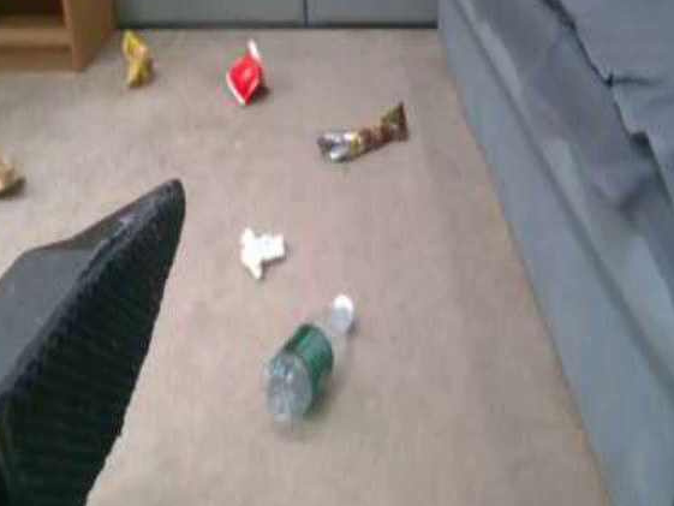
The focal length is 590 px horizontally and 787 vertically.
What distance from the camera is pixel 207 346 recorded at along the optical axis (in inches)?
29.84

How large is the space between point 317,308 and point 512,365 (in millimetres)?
262

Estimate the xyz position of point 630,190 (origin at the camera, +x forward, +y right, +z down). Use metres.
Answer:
(0.460, 0.240, -0.038)

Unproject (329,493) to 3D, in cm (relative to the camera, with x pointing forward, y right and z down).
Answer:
(58.8, -0.5, 17.4)

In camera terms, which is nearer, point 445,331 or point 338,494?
point 338,494

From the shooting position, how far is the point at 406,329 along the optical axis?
2.497ft

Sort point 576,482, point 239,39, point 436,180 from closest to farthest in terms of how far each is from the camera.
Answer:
point 576,482, point 436,180, point 239,39

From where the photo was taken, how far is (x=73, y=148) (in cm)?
120.4

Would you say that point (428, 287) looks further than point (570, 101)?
Yes

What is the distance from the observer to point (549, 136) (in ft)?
2.24

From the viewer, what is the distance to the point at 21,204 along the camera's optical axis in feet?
3.47

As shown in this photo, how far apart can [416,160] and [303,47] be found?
2.125 feet

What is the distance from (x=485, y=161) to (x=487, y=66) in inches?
5.48

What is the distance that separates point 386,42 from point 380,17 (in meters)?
0.20

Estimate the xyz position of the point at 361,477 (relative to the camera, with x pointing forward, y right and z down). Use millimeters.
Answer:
(600, 26, 167)

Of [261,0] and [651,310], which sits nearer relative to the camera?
[651,310]

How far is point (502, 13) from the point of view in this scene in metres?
0.90

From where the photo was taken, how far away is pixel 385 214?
38.32 inches

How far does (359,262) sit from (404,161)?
284mm

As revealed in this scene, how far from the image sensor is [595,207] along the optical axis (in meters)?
0.55

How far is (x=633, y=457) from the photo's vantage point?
0.51m

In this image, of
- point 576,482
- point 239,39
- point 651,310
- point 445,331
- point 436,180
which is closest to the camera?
point 651,310

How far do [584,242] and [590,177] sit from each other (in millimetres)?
70
